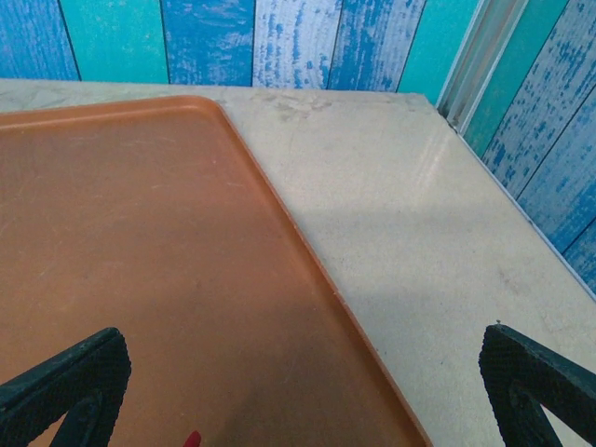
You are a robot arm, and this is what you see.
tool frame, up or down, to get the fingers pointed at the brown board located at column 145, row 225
The gripper should go down.
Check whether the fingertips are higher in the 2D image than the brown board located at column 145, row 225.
No.
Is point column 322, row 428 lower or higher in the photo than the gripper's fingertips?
In the photo, point column 322, row 428 appears lower than the gripper's fingertips.
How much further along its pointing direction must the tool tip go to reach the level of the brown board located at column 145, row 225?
The brown board: 0.150 metres.
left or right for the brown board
Left.
